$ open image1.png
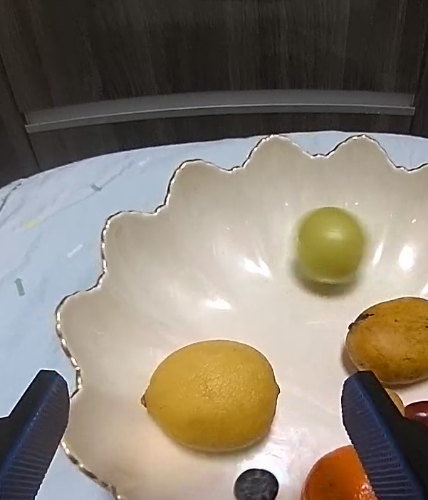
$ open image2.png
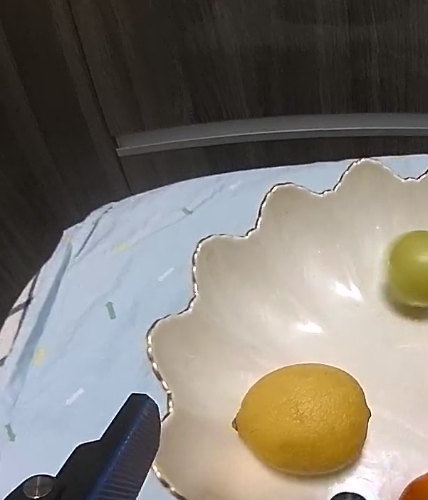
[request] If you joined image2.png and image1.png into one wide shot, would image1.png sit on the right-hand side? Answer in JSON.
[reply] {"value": "yes"}
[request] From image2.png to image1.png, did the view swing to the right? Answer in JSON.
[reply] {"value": "yes"}
